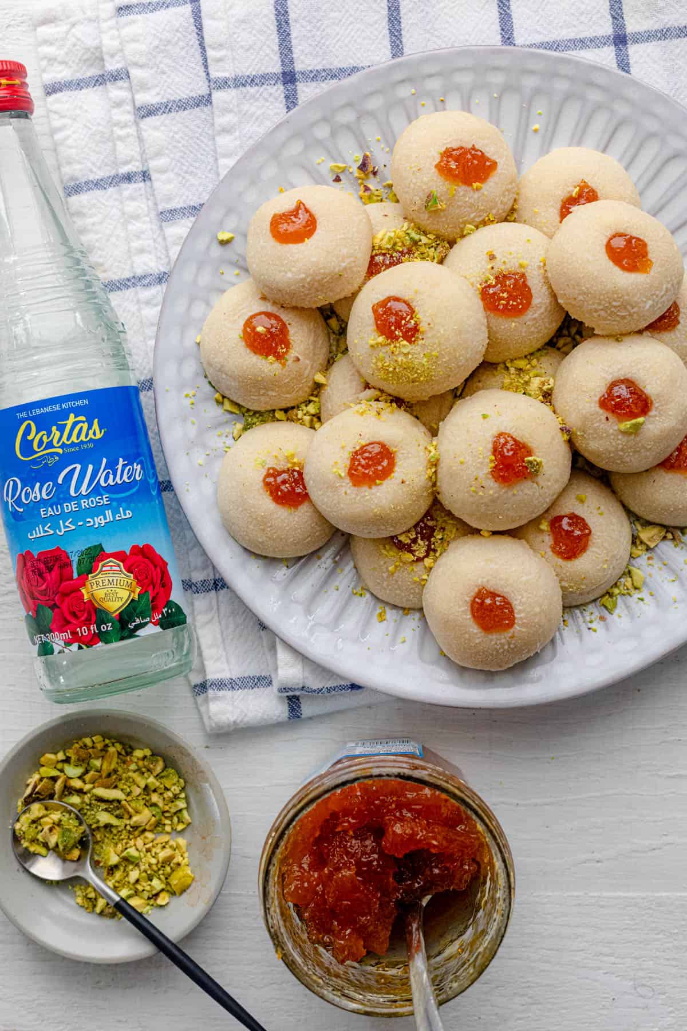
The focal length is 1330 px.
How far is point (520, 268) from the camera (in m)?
0.44
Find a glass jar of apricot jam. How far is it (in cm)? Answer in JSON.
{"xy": [356, 847], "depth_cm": 42.6}
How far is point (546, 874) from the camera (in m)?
0.49
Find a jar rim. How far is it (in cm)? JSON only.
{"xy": [380, 772], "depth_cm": 42.4}
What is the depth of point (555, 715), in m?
0.49
